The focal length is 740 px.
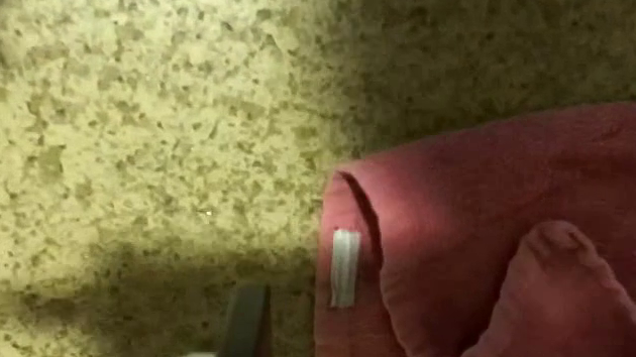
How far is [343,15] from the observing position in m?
0.259

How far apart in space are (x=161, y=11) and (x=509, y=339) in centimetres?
16.5

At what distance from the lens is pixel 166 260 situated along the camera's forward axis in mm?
258

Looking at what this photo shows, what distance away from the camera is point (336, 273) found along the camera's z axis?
0.264m

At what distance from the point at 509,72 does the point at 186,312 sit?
14.5 centimetres

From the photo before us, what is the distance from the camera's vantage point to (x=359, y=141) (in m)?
0.266

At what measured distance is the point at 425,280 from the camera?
260mm

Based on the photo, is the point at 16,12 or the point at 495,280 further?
the point at 495,280

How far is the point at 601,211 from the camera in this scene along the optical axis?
10.93 inches

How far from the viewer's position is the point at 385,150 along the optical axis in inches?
10.14

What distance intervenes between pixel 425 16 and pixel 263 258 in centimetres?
10.2

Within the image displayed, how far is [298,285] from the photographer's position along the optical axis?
268mm

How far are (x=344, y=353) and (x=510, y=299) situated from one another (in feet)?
0.208

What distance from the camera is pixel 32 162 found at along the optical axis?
248mm

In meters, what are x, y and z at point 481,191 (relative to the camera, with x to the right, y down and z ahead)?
(0.057, 0.005, 0.256)

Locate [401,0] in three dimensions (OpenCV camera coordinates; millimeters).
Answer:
(29, -61, 262)

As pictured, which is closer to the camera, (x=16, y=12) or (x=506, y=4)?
(x=16, y=12)

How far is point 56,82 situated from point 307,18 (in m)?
0.085

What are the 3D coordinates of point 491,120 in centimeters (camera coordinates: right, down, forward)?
(6.4, -2.1, 27.3)

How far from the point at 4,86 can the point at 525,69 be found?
0.179 meters
